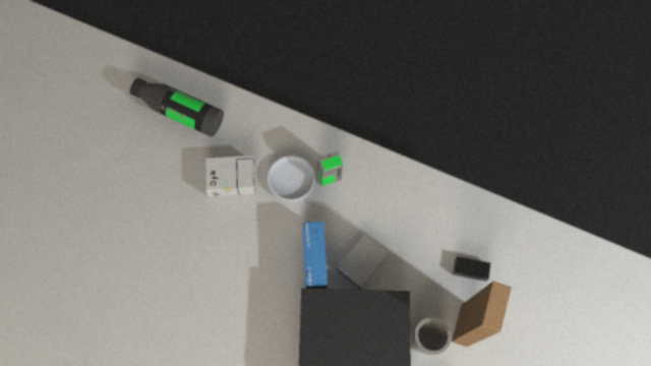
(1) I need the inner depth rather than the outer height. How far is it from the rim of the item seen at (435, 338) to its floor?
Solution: 6 cm
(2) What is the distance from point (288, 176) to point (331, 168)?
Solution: 9 cm
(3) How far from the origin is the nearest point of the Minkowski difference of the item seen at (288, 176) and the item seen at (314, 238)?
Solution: 5 cm
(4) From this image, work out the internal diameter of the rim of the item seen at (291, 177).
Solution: 7 cm
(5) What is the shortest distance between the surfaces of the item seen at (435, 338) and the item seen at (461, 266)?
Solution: 8 cm
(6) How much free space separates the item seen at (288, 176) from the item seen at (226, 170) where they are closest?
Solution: 2 cm
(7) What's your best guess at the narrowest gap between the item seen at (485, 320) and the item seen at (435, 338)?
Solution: 1 cm
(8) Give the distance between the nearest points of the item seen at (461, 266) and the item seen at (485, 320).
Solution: 4 cm
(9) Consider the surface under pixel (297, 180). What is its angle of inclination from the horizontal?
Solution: 0°
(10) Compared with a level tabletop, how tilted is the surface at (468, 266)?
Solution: 0°
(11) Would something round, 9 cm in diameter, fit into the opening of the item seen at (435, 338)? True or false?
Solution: False
